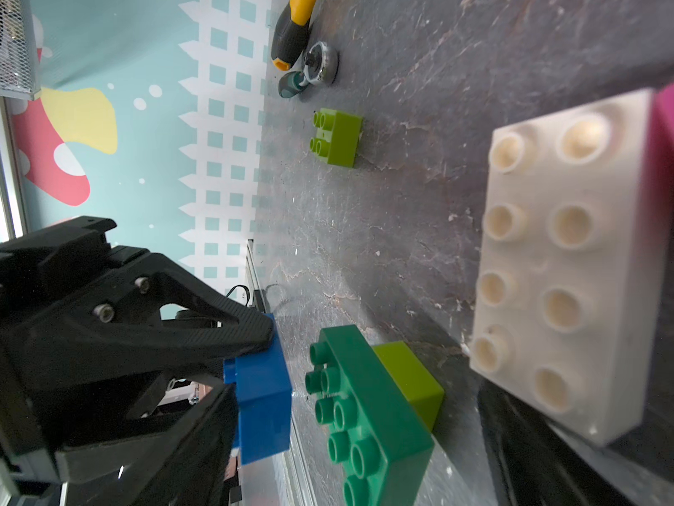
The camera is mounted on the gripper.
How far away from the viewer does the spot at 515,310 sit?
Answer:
0.07m
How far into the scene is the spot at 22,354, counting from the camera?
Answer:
0.11m
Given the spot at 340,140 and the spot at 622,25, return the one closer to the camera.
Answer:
the spot at 622,25
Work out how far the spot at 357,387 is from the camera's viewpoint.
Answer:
0.11m
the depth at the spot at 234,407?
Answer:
0.10m
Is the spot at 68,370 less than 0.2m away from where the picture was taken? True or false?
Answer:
true
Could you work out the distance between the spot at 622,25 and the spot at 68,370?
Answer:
0.20m
